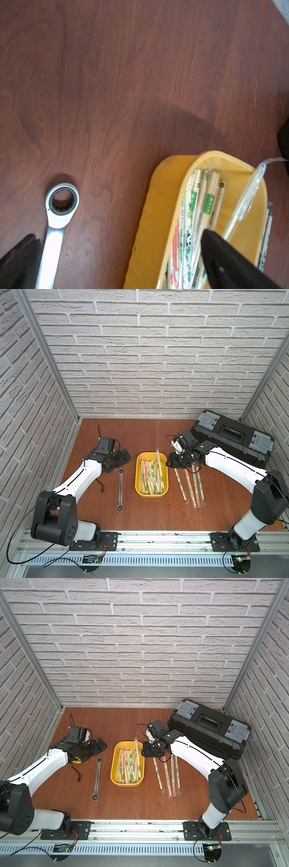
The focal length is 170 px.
Prompt: to reach the long silver wrench seen at (57, 221) do the jaws go right?
A: No
B: Yes
Response: A

Prompt: how far the box seen at (159, 208) from gripper fingers
A: 9.2 cm
B: 4.3 cm
Response: A

Prompt: Give the along-axis distance from the fingertip plane to the long silver wrench seen at (57, 221).
A: 2.7 cm
B: 9.0 cm
C: 4.9 cm
Response: C

